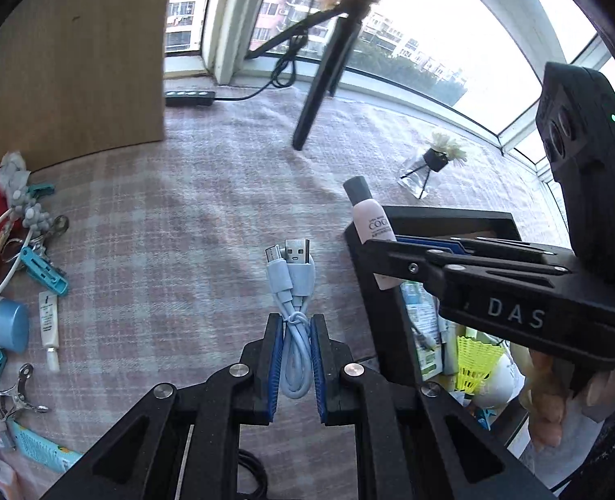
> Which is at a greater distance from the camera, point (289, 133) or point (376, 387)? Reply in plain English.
Seen from the camera, of point (289, 133) and point (376, 387) the further one is point (289, 133).
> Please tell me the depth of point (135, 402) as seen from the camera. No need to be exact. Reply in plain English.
Relative to the camera, point (135, 402) sits at a depth of 0.12 meters.
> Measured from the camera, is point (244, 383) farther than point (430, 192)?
No
